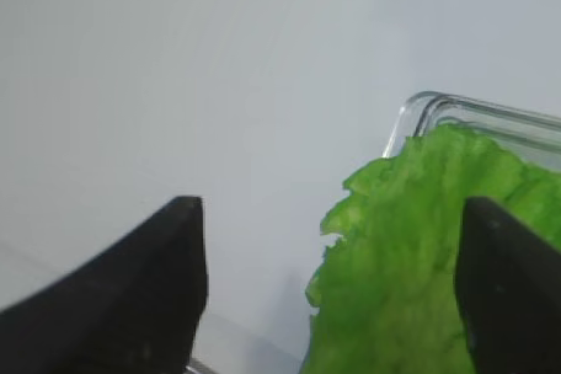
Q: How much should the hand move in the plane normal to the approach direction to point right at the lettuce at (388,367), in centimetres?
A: right: 1.7, down: 6.8
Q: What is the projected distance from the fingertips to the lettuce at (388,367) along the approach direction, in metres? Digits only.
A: 0.036
